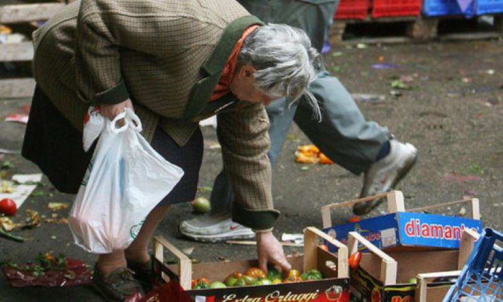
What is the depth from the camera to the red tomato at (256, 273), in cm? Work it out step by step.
Edge pixels: (245, 273), (267, 275)
Actual size parallel to the image plane ≈ 8.9 cm
Apparent size = √((267 − 245)² + (275 − 273)²) = 22 px
Focal length ≈ 720 px
Distance from the camera = focal length × actual size / apparent size = 720 × 8.9 / 22 = 291.3 cm
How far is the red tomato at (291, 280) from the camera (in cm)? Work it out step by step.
Edge pixels: (282, 281), (302, 279)
Actual size parallel to the image plane ≈ 8.0 cm
Apparent size = √((302 − 282)² + (281 − 279)²) = 20 px
Distance from the camera = focal length × actual size / apparent size = 720 × 8.0 / 20 = 288.0 cm
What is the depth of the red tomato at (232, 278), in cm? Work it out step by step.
Edge pixels: (226, 284), (239, 271)
Actual size parallel to the image plane ≈ 7.3 cm
Apparent size = √((239 − 226)² + (284 − 271)²) = 18 px
Distance from the camera = focal length × actual size / apparent size = 720 × 7.3 / 18 = 292.0 cm
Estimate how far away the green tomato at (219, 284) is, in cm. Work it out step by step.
Edge pixels: (209, 286), (226, 286)
Actual size parallel to the image plane ≈ 6.7 cm
Apparent size = 226 − 209 = 17 px
Distance from the camera = focal length × actual size / apparent size = 720 × 6.7 / 17 = 283.8 cm
